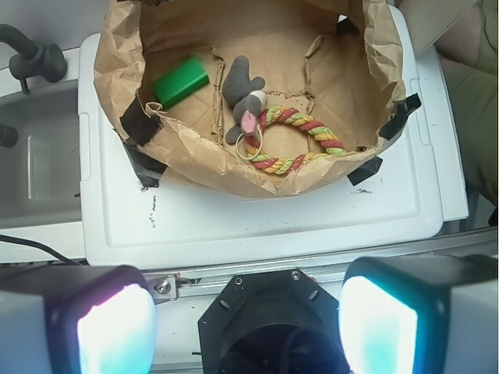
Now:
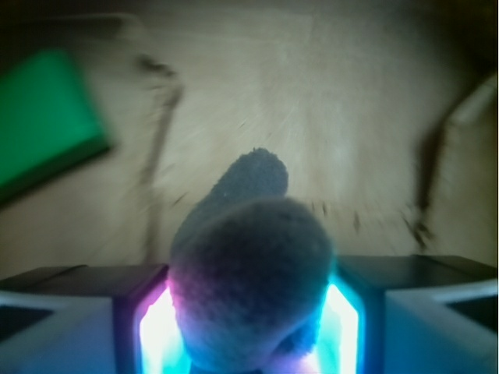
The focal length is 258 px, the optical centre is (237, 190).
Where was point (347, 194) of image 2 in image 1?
[281, 79]
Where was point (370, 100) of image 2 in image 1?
[285, 48]
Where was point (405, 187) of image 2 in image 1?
[302, 74]
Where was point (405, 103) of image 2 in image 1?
[299, 46]
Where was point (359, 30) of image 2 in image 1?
[277, 25]
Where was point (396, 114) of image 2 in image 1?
[295, 51]
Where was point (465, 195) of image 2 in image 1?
[326, 72]
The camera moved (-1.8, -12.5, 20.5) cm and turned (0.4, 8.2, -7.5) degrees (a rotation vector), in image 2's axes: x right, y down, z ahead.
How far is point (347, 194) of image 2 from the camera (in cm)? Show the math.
In image 1: (281, 79)
Lens distortion: small
Corrected for the turn = (281, 79) rotated by (-0.4, -8.2, 7.5) degrees = (257, 87)
Shift in y = 87 - 194 = -107 px
Pixels from centre = 87 - 190 = -103 px
Depth = (focal length * move down - pixels from centre * move ahead) / shift = (258 * (-12.5) - (-103) * 20.5) / (-107) = (-3225 - (-2111.5)) / (-107) = -1113.5 / (-107) = 10.4 cm
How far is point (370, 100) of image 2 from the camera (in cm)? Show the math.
In image 1: (285, 48)
Lens distortion: small
Corrected for the turn = (285, 48) rotated by (-0.4, -8.2, 7.5) degrees = (265, 58)
Shift in x = 265 - 370 = -105 px
Pixels from centre = 265 - 237 = 28 px
Depth = (focal length * move right - pixels from centre * move ahead) / shift = (258 * (-1.8) - 28 * 20.5) / (-105) = (-464.4 - 574) / (-105) = -1038.4 / (-105) = 9.9 cm
